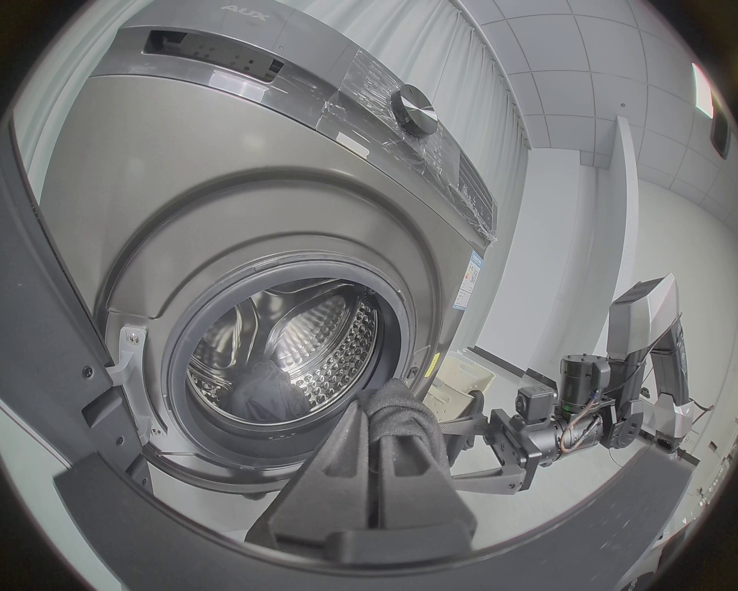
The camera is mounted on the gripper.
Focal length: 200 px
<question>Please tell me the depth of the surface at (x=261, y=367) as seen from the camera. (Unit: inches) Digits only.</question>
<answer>16.4</answer>
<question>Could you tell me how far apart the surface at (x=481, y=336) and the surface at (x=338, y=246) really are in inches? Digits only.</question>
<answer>98.6</answer>
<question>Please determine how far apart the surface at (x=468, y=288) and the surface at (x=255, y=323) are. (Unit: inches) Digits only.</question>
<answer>18.1</answer>
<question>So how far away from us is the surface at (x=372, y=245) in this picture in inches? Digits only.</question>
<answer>8.1</answer>
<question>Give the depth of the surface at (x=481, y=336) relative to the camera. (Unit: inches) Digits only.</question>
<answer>86.5</answer>
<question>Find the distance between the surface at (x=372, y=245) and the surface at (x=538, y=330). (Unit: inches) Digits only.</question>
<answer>97.3</answer>
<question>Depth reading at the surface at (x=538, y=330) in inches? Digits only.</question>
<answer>69.9</answer>
